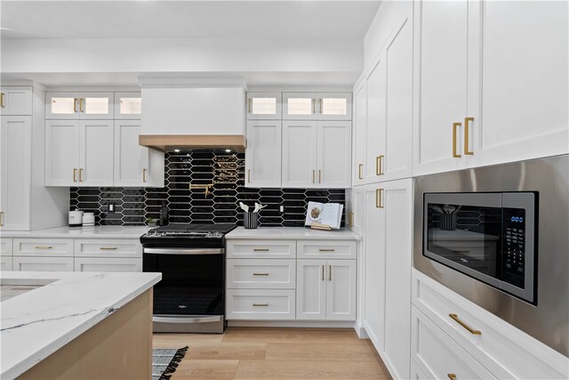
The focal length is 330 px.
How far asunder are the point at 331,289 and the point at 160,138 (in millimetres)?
2114

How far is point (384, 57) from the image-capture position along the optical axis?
222 centimetres

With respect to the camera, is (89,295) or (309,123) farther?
(309,123)

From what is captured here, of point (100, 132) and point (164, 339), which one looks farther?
point (100, 132)

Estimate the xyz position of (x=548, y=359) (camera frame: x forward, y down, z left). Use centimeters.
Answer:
(78, 40, -63)

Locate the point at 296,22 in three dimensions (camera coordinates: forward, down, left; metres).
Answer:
(2.68, -1.35, -0.10)

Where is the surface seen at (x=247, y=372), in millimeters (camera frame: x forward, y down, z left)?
(2309, 1274, 258)

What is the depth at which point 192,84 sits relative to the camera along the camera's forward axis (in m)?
3.13

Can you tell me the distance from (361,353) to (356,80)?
2.37 metres

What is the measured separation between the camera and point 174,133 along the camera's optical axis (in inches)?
123

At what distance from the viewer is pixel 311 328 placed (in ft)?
9.88

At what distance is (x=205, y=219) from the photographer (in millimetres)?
3648

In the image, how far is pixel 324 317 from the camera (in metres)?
2.96

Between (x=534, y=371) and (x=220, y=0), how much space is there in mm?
2626

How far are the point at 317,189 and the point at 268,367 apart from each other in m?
1.84

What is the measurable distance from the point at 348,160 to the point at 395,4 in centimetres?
155

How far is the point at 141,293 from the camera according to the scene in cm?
116

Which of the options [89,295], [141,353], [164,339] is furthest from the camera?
[164,339]

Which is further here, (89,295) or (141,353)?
(141,353)

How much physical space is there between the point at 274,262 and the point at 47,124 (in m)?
2.66

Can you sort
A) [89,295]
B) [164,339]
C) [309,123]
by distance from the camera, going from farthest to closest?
[309,123] > [164,339] > [89,295]

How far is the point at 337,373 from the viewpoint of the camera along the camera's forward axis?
2301 mm

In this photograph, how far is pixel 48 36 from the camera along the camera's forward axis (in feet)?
9.70
